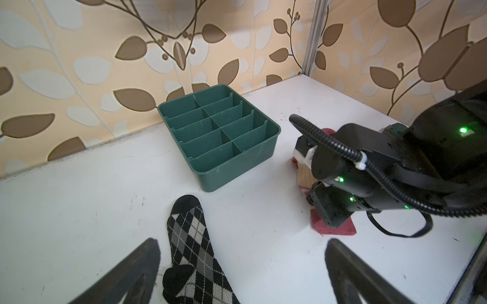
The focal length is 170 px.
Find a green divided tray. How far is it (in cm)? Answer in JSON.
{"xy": [224, 133], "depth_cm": 44.4}
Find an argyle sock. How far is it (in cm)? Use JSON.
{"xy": [196, 283], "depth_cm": 28.0}
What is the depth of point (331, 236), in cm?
33.1
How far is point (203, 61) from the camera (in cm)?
58.2
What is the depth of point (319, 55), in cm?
79.7
